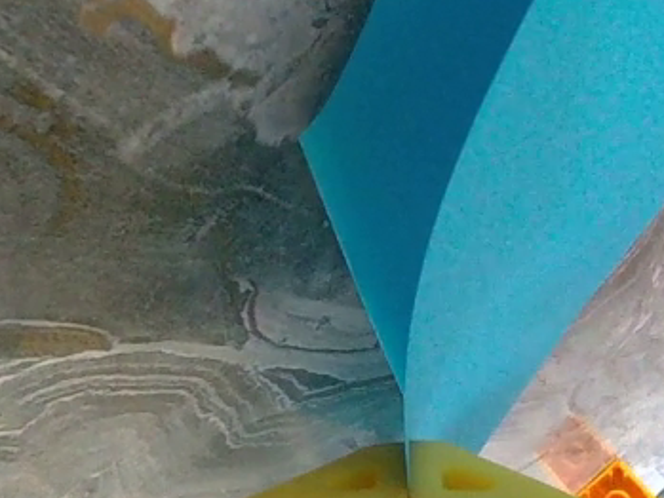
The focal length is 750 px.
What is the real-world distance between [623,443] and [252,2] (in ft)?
1.16

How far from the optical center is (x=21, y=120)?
2.51 inches

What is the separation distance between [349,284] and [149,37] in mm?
56

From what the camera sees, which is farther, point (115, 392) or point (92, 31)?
point (115, 392)

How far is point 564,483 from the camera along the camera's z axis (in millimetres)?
339

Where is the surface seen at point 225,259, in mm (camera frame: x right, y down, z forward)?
(-13, 1, 91)

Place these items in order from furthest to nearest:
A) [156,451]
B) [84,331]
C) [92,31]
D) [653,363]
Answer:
[653,363], [156,451], [84,331], [92,31]

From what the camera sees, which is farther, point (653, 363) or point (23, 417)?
point (653, 363)

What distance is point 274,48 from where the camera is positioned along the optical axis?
73mm

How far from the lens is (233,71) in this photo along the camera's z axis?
2.84 inches

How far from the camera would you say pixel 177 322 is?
0.311ft

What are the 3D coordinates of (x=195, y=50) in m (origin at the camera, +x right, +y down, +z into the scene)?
(-0.012, -0.018, 0.068)

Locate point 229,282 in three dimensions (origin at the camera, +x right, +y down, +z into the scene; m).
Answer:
(-0.013, 0.004, 0.095)

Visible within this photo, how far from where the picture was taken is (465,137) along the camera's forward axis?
63 mm

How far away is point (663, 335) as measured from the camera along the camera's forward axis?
10.10 inches

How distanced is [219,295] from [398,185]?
0.118 feet

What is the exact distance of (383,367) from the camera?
5.49 inches

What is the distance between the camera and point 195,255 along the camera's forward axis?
0.09 metres

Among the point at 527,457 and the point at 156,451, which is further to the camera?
the point at 527,457

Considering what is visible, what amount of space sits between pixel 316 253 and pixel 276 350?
1.9cm

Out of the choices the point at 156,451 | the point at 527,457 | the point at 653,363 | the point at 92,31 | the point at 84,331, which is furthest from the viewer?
the point at 653,363
